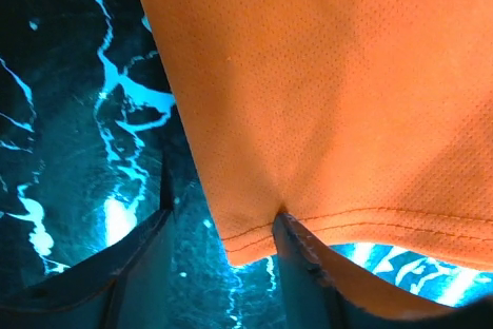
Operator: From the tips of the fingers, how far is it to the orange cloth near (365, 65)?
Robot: ~7.2 centimetres
